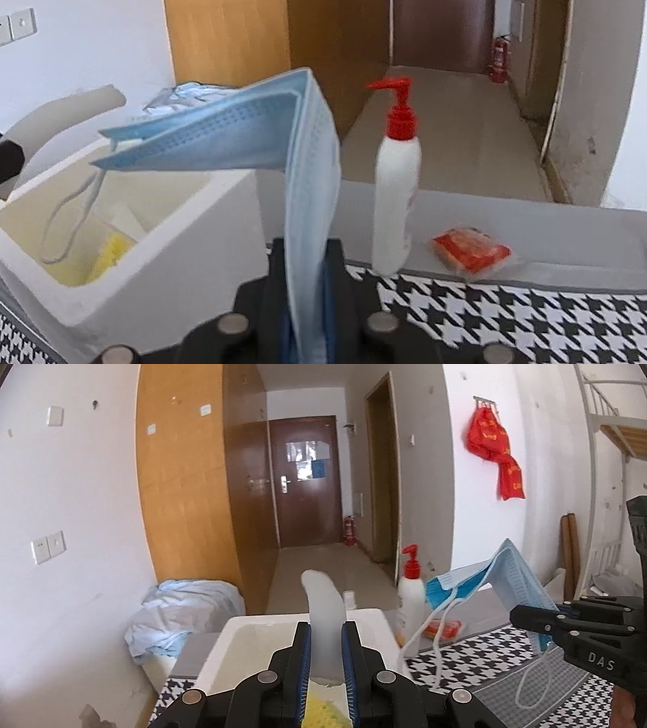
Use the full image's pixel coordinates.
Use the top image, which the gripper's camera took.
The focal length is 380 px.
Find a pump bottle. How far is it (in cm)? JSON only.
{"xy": [395, 188], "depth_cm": 32.9}
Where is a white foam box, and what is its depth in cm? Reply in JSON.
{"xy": [158, 257], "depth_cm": 19.1}
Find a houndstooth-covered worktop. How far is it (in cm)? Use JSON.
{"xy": [521, 317], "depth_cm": 29.9}
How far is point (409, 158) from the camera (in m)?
0.325
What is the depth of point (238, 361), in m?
0.071
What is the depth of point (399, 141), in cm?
32.5
